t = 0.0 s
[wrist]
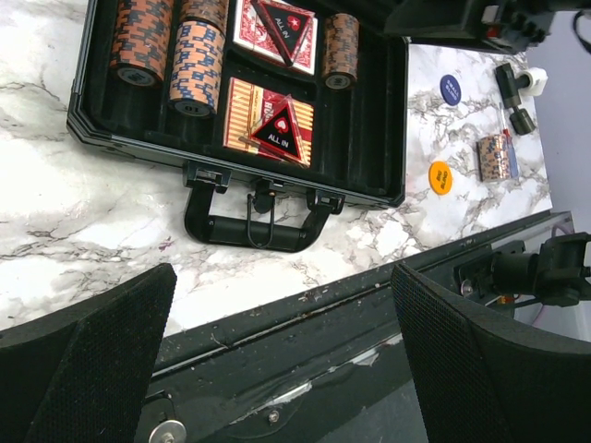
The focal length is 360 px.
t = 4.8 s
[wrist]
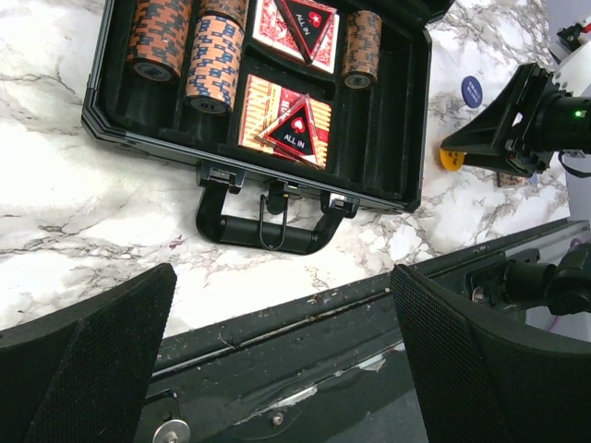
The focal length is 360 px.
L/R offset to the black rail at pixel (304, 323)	13 mm right.
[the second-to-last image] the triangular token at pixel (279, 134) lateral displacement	11 mm left.
